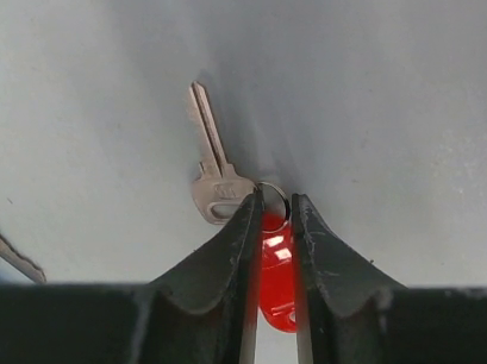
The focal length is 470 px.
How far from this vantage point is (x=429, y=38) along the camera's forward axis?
0.119m

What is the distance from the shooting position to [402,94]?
128 millimetres

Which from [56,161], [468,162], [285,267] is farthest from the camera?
[56,161]

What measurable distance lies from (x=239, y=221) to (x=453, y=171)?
6.5 centimetres

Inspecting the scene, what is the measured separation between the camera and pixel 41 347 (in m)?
0.034

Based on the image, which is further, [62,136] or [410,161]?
[62,136]

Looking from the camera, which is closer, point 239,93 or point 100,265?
point 239,93

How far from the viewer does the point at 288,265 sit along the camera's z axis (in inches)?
6.12

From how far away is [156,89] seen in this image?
0.495 feet

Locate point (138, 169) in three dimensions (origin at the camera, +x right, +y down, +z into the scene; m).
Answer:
(-0.037, -0.005, 0.167)

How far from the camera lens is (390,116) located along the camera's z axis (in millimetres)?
131

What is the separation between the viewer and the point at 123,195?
0.175m

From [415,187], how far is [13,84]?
0.141 m

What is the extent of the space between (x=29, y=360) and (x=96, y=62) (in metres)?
0.134

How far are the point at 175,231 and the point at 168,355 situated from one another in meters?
0.132

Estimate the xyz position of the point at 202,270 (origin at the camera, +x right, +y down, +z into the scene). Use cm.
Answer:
(-0.7, 1.7, 9.0)

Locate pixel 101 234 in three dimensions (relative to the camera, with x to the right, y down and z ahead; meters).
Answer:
(-0.055, 0.020, 0.187)

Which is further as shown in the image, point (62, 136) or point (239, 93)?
point (62, 136)

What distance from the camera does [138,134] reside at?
0.528ft

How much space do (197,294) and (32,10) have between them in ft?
0.397

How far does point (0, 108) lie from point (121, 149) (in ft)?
0.159

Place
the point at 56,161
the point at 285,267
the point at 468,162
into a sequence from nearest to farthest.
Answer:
the point at 468,162 < the point at 285,267 < the point at 56,161

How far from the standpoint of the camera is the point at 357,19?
12.2 cm
